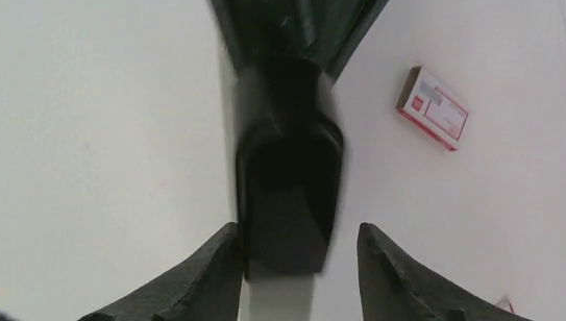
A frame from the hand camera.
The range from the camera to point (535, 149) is 43.2 cm.
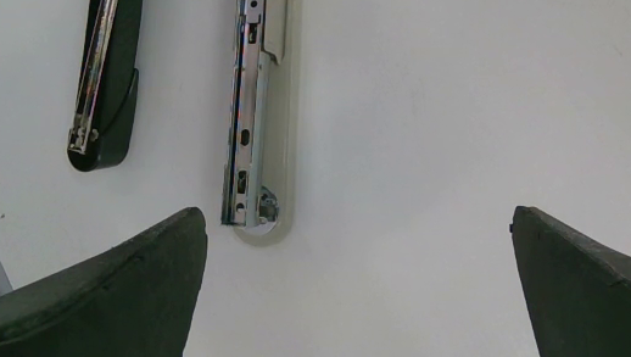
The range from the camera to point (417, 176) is 27.5 cm.
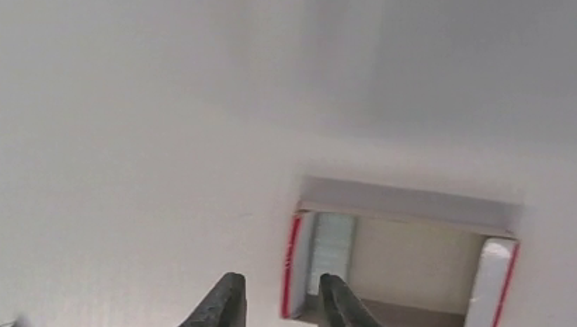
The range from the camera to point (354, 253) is 19.3 cm.
